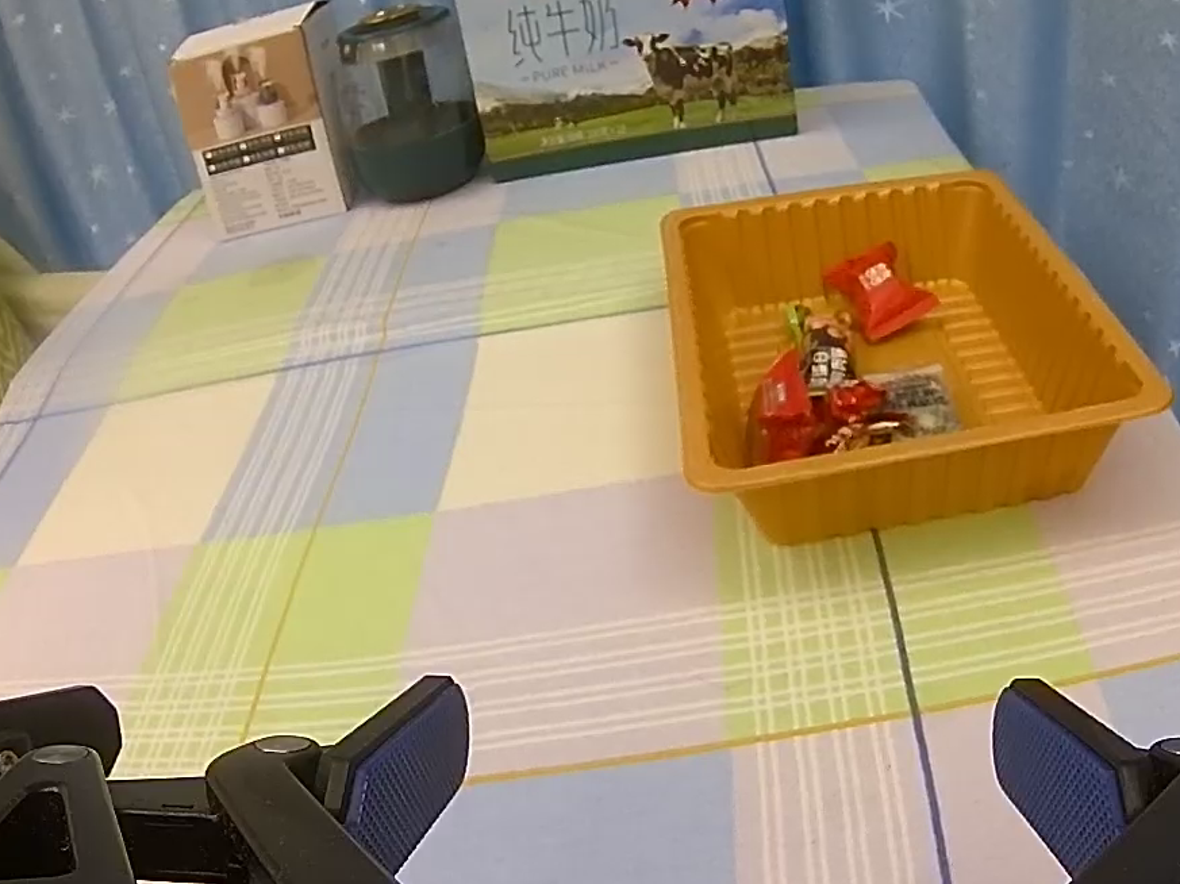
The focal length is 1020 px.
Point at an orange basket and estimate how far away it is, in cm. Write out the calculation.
Location: (1045, 373)
Edges: (676, 385), (1116, 321)
Size in pixels = sqrt((1116 - 676)^2 + (385 - 321)^2) = 445 px
Actual size: about 21.6 cm
Depth = focal length * actual size / size in pixels = 1020 * 21.6 / 445 = 49.5 cm
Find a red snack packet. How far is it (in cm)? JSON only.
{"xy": [887, 300], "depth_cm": 59.0}
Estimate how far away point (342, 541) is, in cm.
51.0
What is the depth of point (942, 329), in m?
0.598
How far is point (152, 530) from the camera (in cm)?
53.4
